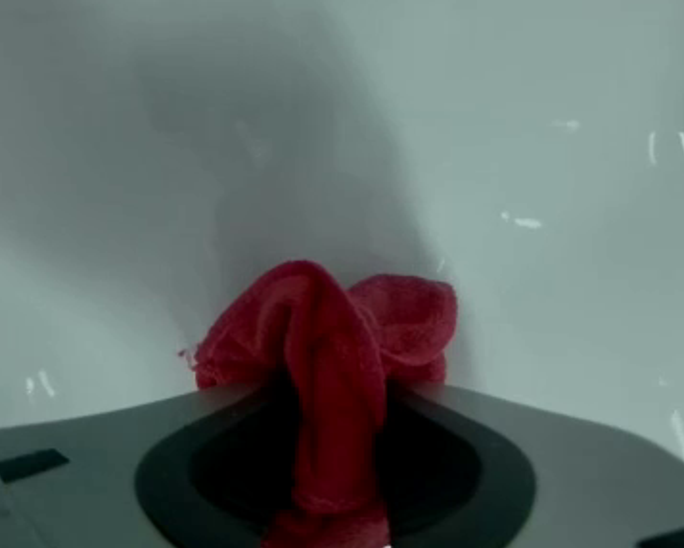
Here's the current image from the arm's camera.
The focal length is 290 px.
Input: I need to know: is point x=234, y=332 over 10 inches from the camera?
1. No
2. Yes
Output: 1
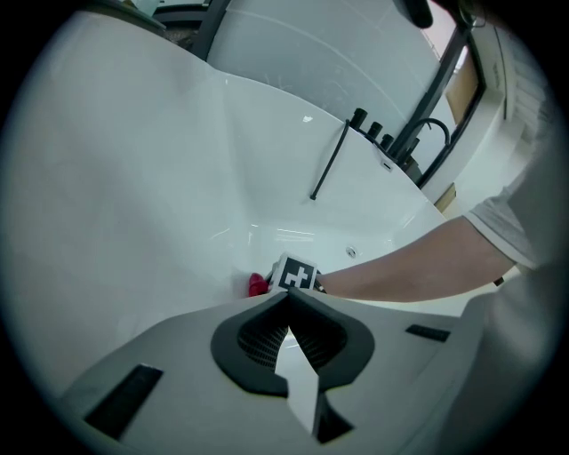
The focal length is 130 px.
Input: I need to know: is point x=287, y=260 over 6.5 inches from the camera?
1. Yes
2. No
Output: 1
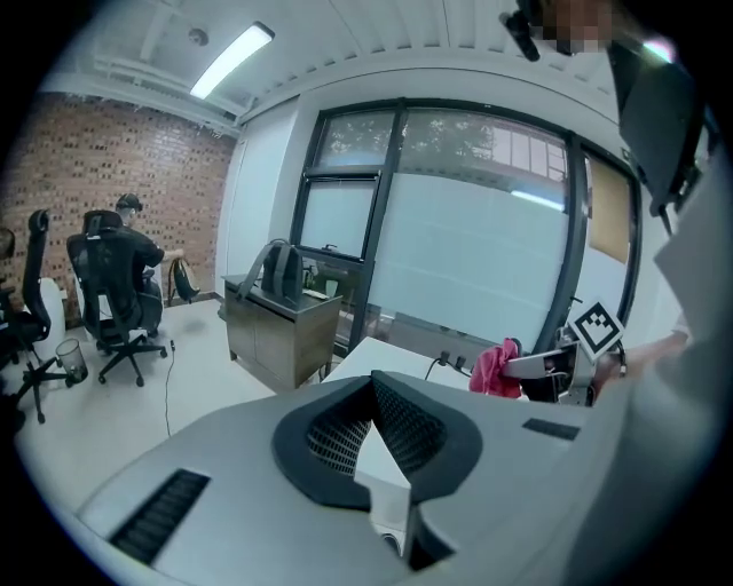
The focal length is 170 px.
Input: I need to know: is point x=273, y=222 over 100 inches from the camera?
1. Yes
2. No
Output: 2
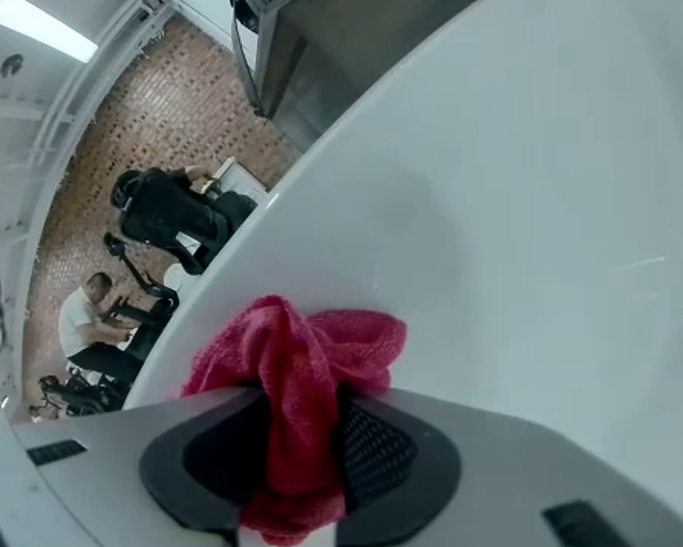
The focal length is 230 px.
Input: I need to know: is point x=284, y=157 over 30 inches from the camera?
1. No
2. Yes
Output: 2
